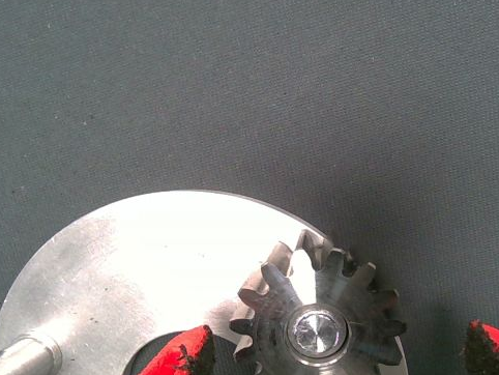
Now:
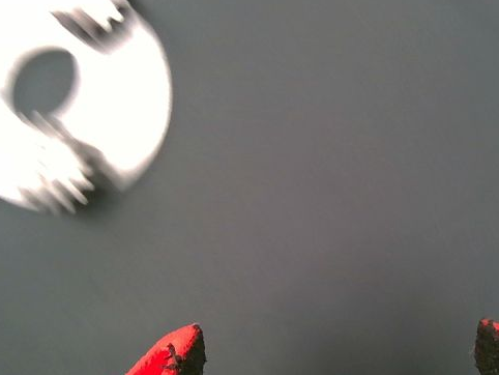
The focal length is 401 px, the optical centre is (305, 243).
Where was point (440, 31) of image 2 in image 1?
out of view
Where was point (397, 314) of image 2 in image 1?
out of view
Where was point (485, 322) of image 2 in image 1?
on the gripper
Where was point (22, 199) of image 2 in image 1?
out of view
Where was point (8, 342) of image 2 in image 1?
out of view
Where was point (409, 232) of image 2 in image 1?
out of view
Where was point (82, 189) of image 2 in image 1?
out of view
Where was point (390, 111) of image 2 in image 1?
out of view
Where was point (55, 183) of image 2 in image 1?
out of view
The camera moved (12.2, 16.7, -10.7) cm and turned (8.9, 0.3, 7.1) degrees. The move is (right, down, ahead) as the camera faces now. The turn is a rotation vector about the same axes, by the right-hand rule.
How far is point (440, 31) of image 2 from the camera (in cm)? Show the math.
Match in image 1: out of view, so can't triangulate
Depth by eye ≈ 22.9 cm
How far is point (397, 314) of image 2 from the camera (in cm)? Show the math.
Match in image 1: out of view, so can't triangulate
Depth by eye ≈ 23.2 cm
